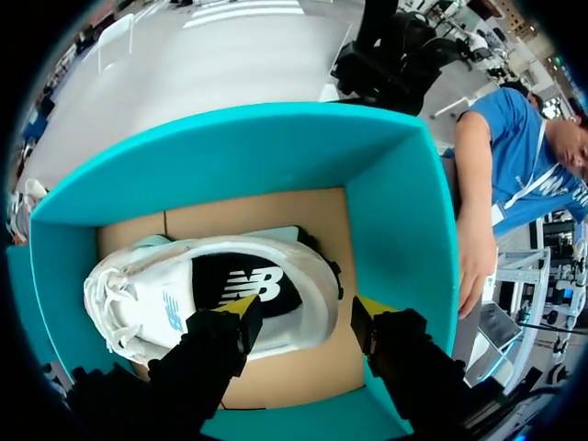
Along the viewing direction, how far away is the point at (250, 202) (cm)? 19.8 centimeters.
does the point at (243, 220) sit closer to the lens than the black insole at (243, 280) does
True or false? False.
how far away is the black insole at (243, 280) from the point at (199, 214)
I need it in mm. 93 millimeters.
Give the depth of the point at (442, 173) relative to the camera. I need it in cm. 8.7 centimeters.
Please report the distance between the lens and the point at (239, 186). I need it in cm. 16.2 centimeters.
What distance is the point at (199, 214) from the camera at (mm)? 186 millimeters.
